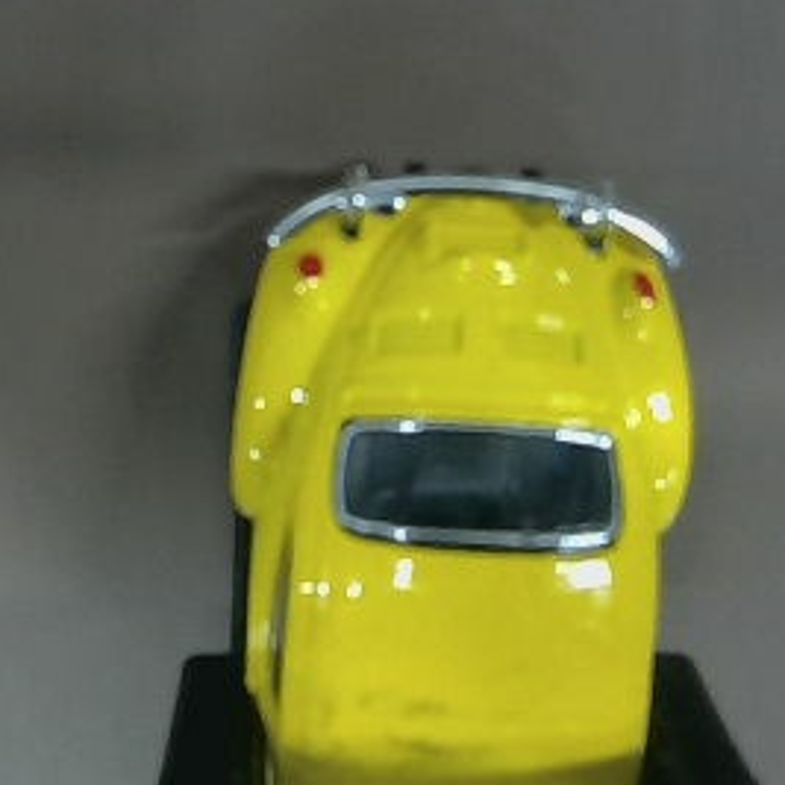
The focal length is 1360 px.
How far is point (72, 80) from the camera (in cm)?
14.5
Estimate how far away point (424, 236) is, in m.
0.136
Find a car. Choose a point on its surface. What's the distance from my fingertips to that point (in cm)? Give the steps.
Where the fingertips would meet: at (430, 737), depth ≈ 16.0 cm
Car: at (466, 392), depth ≈ 13.0 cm
Ahead = object depth - fingertip depth = 13.0 - 16.0 = -3.0 cm
Right of the fingertips ≈ 0.1 cm
Down from the fingertips ≈ -4.4 cm
Straight-line distance = √(ahead² + right² + down²) = √((-3.0)² + 0.1² + (-4.4)²) = 5.3 cm
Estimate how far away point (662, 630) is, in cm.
16.5
